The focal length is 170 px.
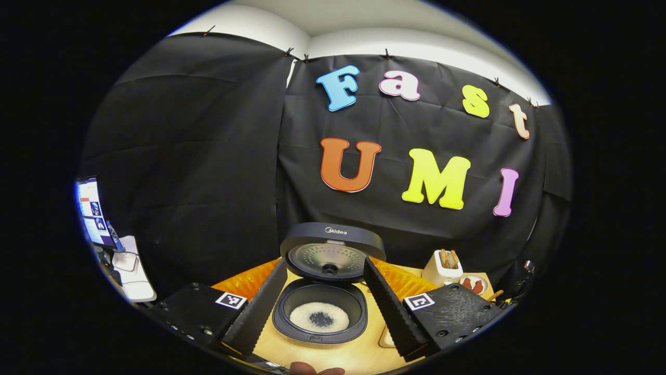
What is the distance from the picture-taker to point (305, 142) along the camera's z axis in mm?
926

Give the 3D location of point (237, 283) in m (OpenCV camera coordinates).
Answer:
(-0.068, 0.077, 0.086)

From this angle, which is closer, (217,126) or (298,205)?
(217,126)

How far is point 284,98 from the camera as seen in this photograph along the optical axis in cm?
89.5

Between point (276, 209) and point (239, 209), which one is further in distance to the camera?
point (276, 209)

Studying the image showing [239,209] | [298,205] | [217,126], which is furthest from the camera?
[298,205]

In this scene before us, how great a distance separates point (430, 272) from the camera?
0.481 meters

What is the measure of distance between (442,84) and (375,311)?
1.306 m

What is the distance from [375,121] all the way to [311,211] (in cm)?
66.7

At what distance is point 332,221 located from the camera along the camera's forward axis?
0.902m

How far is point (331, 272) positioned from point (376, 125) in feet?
2.547

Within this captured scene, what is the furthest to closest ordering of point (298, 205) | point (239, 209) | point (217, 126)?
point (298, 205)
point (239, 209)
point (217, 126)

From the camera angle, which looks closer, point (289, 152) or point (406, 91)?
point (406, 91)

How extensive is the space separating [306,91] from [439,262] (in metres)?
1.218

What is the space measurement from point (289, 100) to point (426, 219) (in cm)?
113.3

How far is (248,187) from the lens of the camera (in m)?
0.836

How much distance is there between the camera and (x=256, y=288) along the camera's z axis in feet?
0.283

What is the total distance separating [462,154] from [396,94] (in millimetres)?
513

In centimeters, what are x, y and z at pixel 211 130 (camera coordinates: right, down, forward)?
(-57.0, -31.4, 58.6)

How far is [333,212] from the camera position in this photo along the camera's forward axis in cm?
90.1

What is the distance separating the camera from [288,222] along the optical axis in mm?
1075

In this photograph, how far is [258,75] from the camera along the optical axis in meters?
0.676

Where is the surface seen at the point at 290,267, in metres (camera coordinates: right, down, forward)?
(-0.098, 0.209, 0.342)
